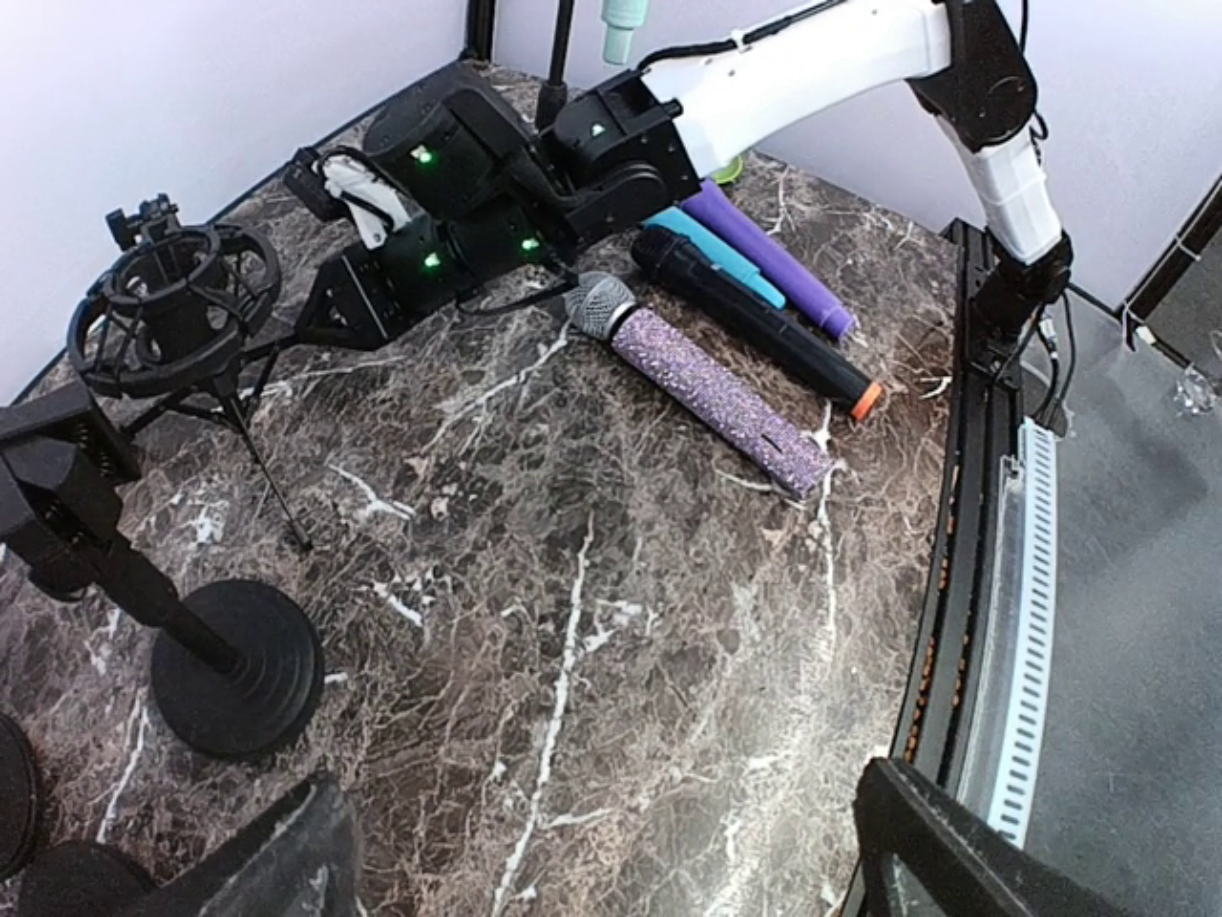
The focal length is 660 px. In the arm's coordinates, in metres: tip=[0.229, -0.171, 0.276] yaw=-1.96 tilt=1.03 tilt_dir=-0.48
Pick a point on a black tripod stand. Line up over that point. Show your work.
Black tripod stand: at (235, 650)
Going straight down, the gripper lands at: (530, 846)
Gap right in the image ≈ -0.173 m
Gap up in the image ≈ 0.089 m
Image right, in the arm's axes = (cos(yaw), sin(yaw)) = (cos(-1.96), sin(-1.96)) = (-0.379, -0.925)
Image up, in the arm's axes = (-sin(yaw), cos(yaw)) = (0.925, -0.379)
Move = gap right × image right + gap up × image up = -0.173 × (-0.379, -0.925) + 0.089 × (0.925, -0.379) = (0.148, 0.126) m
Goal = tip + move = (0.229, -0.171) + (0.148, 0.126) = (0.377, -0.045) m
Distance to move = √(0.148² + 0.126²) = 0.194 m
Lined up to begin with (within 0.02 m)? 0.194 ≥ 0.02, so no
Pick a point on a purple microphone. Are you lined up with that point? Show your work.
Purple microphone: at (604, 310)
Going straight down, the gripper lands at: (530, 846)
Gap right in the image ≈ 0.035 m
Gap up in the image ≈ 0.355 m
Image right, in the arm's axes = (cos(yaw), sin(yaw)) = (cos(-1.96), sin(-1.96)) = (-0.379, -0.925)
Image up, in the arm's axes = (-sin(yaw), cos(yaw)) = (0.925, -0.379)
Move = gap right × image right + gap up × image up = 0.035 × (-0.379, -0.925) + 0.355 × (0.925, -0.379) = (0.315, -0.167) m
Goal = tip + move = (0.229, -0.171) + (0.315, -0.167) = (0.544, -0.338) m
Distance to move = √(0.315² + (-0.167)²) = 0.357 m
Lined up (within 0.02 m)? 0.357 ≥ 0.02, so no
